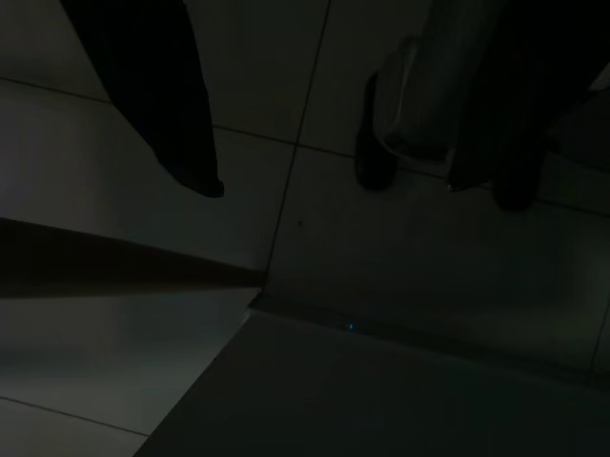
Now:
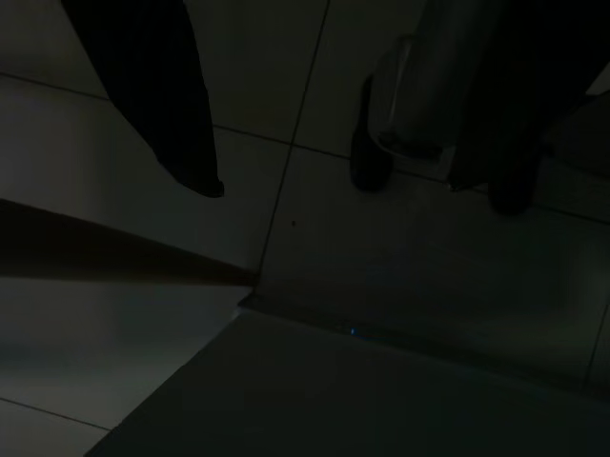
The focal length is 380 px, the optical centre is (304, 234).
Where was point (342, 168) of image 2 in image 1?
[347, 168]
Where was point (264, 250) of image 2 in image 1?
[271, 251]
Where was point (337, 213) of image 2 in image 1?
[343, 212]
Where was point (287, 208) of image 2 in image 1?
[293, 209]
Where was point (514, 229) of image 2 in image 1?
[518, 225]
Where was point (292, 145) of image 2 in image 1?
[296, 145]
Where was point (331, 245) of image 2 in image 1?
[337, 244]
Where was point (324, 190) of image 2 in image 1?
[329, 190]
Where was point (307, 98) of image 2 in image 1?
[310, 98]
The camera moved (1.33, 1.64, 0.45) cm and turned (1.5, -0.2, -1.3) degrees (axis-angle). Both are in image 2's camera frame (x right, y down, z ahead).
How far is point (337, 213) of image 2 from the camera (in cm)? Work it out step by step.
Match in image 1: (343, 212)
Lens distortion: small
With the camera's turn undone = (343, 212) rotated by (-1.5, 0.2, 1.3) degrees = (345, 223)
Parallax in y = 223 - 213 = 10 px
Pixels from centre = 223 - 234 = -11 px
Depth = (focal length × move down - pixels from centre × move ahead) / parallax = (380 × 1.64 - (-11) × 0.45) / 10 = (623.2 - (-4.95)) / 10 = 628.15 / 10 = 62.8 cm
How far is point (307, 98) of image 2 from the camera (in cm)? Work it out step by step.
Match in image 1: (310, 98)
Lens distortion: small
With the camera's turn undone = (310, 98) rotated by (-1.5, 0.2, 1.3) degrees = (314, 109)
Parallax in y = 109 - 98 = 11 px
Pixels from centre = 109 - 234 = -125 px
Depth = (focal length × move down - pixels from centre × move ahead) / parallax = (380 × 1.64 - (-125) × 0.45) / 11 = (623.2 - (-56.25)) / 11 = 679.45 / 11 = 61.8 cm
